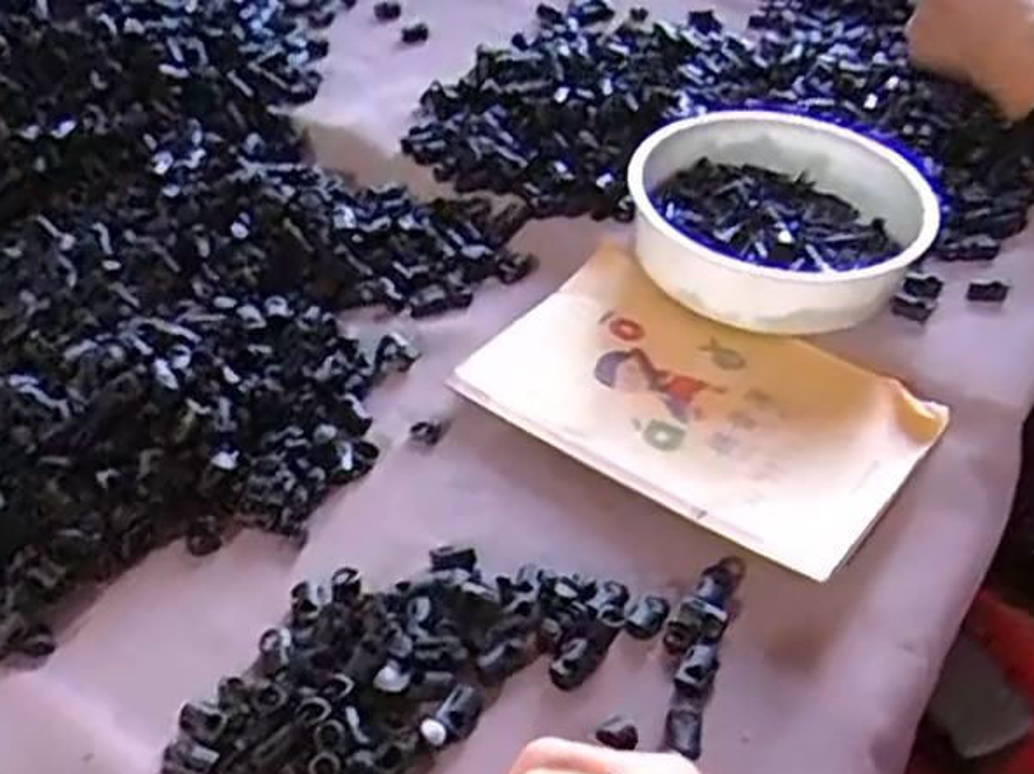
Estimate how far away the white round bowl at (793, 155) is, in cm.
60.4
